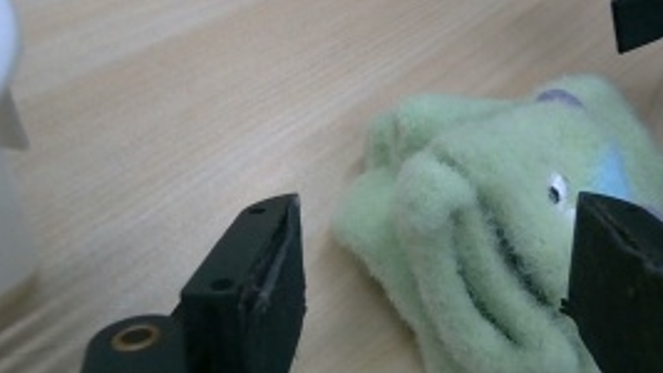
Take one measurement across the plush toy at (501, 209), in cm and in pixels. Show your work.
True size ≈ 10.0 cm
Edges: (428, 372), (560, 79)
Size in the image = √((560 − 428)² + (372 − 79)²) = 321 px
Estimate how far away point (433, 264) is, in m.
0.13
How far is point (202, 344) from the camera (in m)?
0.07
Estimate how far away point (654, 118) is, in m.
0.25
